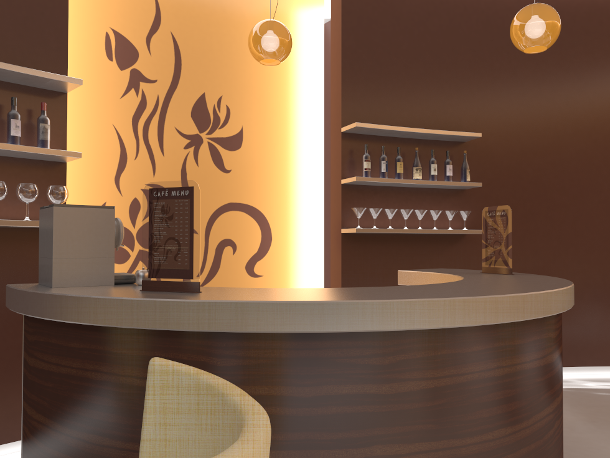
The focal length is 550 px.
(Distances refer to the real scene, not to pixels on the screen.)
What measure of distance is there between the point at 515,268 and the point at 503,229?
214cm

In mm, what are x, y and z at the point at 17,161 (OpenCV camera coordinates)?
(-1732, -408, 3327)

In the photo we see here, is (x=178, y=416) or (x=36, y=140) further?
(x=36, y=140)

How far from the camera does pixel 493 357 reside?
6.52 feet

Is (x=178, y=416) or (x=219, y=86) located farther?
(x=219, y=86)

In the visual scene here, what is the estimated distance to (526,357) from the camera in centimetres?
211

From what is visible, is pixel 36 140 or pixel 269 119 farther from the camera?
pixel 269 119

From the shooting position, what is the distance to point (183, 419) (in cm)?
118

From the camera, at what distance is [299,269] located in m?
5.38

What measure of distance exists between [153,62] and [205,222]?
1.42m

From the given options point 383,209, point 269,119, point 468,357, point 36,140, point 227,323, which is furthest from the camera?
point 269,119

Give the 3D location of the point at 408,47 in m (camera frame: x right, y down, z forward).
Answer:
(0.94, -1.65, 5.02)

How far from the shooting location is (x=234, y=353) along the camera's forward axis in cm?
178

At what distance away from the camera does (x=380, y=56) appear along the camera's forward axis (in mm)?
4918

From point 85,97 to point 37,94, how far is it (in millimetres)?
952

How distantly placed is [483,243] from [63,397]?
2.54 meters

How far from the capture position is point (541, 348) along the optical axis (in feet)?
7.22

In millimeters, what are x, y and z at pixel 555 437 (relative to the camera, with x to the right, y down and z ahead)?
(1060, 880, 2330)

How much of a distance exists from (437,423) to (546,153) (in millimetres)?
4200

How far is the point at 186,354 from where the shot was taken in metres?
1.81

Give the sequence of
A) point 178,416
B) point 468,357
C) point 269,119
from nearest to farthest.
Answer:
point 178,416
point 468,357
point 269,119

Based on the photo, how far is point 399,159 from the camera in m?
4.78

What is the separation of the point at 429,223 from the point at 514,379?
308 cm
